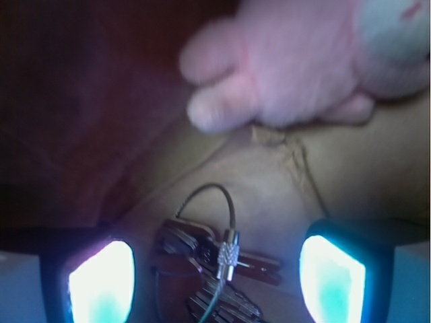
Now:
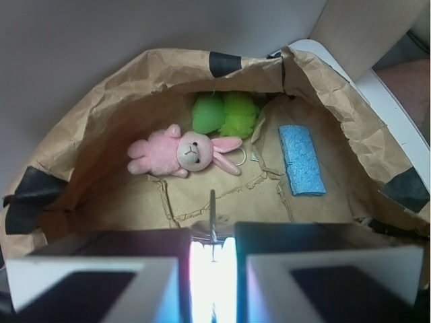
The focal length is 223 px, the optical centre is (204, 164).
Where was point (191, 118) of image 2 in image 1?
out of view
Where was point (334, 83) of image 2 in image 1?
out of view
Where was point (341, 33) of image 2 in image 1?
out of view
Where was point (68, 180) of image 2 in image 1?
out of view
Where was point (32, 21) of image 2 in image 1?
out of view
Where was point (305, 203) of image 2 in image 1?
out of view
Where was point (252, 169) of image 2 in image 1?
out of view
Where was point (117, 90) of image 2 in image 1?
out of view
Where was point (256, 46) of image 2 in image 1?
out of view
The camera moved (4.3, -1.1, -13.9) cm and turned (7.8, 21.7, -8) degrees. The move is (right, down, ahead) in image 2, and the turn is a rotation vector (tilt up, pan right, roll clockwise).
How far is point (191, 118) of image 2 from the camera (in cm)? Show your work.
Same point in image 1: out of view, so can't triangulate
Depth by eye ≈ 21.5 cm
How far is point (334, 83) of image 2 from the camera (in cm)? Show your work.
Same point in image 1: out of view, so can't triangulate
Depth by eye ≈ 12.1 cm
